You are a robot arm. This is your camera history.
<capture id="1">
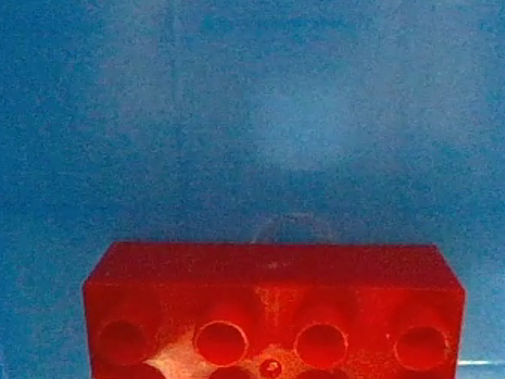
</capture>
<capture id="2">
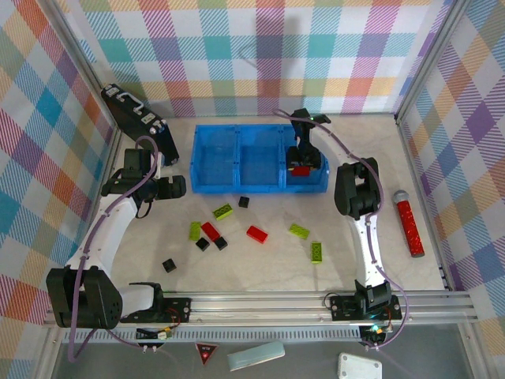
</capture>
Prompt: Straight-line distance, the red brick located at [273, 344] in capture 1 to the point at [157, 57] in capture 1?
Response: 2.2 inches

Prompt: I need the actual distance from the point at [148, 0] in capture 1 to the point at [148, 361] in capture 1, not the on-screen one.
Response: 2.5 inches

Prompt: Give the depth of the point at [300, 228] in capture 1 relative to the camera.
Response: 4.6 inches

